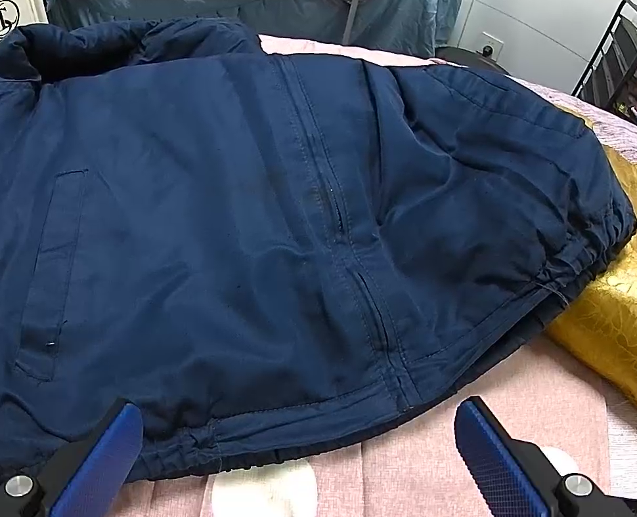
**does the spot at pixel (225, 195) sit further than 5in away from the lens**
Yes.

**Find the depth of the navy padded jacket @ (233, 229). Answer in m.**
It's roughly 0.207m from the lens.

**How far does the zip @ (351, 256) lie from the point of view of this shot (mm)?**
Depth: 215mm.

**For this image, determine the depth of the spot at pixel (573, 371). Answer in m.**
Estimated at 0.252m.

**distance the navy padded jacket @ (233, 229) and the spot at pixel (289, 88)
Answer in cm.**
About 10.4cm, straight-line.

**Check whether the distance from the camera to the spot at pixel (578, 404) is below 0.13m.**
No.

